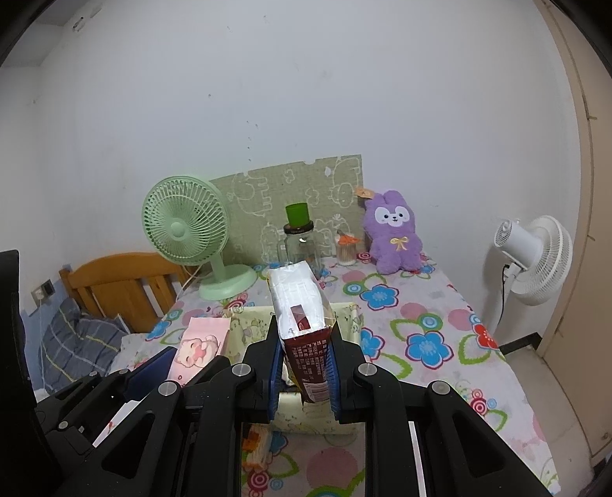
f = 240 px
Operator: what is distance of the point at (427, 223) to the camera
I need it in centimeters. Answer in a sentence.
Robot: The camera sees the point at (427, 223) at a depth of 66.0 cm.
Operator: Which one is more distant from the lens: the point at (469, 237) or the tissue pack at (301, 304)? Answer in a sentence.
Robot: Out of the point at (469, 237) and the tissue pack at (301, 304), the one further from the camera is the point at (469, 237).
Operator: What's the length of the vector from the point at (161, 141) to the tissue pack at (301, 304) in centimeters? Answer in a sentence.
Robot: The Euclidean distance from the point at (161, 141) to the tissue pack at (301, 304) measures 76.0 cm.
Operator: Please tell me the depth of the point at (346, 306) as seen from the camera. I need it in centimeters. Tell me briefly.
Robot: The depth at the point at (346, 306) is 32.1 cm.
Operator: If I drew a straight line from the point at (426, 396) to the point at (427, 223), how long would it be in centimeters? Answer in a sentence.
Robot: The point at (426, 396) and the point at (427, 223) are 69.4 cm apart.
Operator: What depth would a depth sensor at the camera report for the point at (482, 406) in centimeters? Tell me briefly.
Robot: The point at (482, 406) sits 19.8 cm from the camera.
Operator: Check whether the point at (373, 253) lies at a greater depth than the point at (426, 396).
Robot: yes
